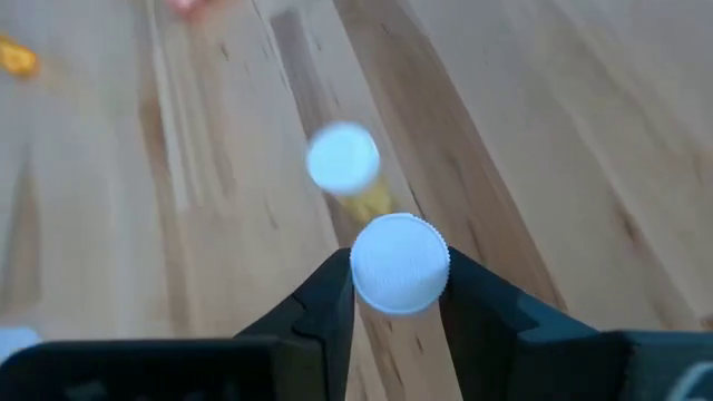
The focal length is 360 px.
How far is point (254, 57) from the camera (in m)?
0.235
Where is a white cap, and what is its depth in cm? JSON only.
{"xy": [399, 257], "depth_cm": 9.4}
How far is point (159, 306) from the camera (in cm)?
19.5
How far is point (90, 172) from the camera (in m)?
0.234
